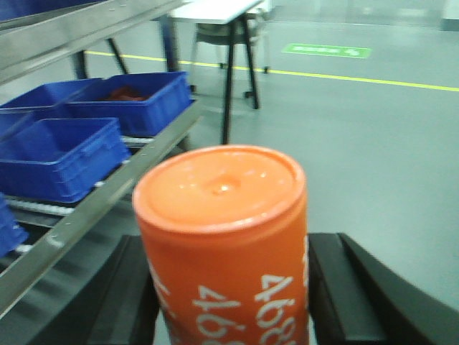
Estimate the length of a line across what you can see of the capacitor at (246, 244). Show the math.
True span ≈ 4.2 cm
Edge pixels: (144, 245), (308, 244)
Span in pixels = sqrt((308 - 144)^2 + (245 - 244)^2) = 164 px
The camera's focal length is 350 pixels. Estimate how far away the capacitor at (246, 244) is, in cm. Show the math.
Distance from the camera = focal length * true span / span in pixels = 350 * 4.2 / 164 = 9.0 cm
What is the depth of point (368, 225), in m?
1.570
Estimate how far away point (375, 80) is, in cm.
278.1
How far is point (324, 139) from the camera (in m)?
2.166
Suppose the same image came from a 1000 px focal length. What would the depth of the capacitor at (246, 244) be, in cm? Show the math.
Distance from the camera = focal length * true span / span in pixels = 1000 * 4.2 / 164 = 25.6 cm
